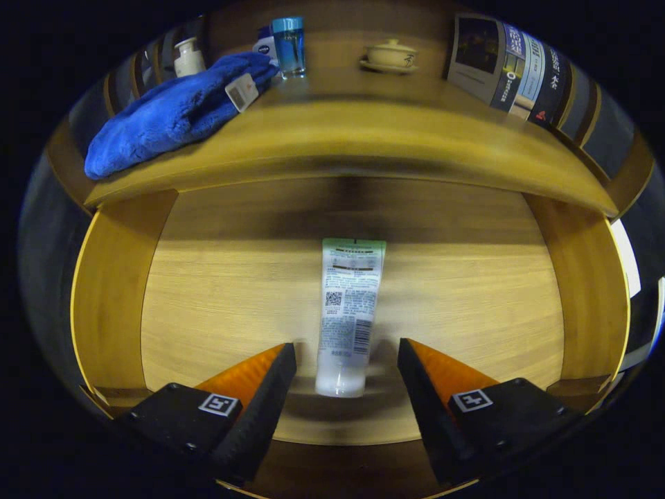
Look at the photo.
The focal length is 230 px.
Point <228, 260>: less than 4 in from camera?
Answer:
No.
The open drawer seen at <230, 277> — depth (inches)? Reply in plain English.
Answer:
I'd say 8.2 in.
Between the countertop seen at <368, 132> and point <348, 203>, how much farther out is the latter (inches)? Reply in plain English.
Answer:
The gap is 4.4 in.
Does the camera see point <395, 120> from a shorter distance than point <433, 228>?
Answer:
Yes.
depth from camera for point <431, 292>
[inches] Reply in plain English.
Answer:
7.4 in, roughly.
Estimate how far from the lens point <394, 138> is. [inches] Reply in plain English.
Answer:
4.7 in, roughly.
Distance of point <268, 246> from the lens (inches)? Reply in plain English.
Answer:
I'd estimate 8.7 in.
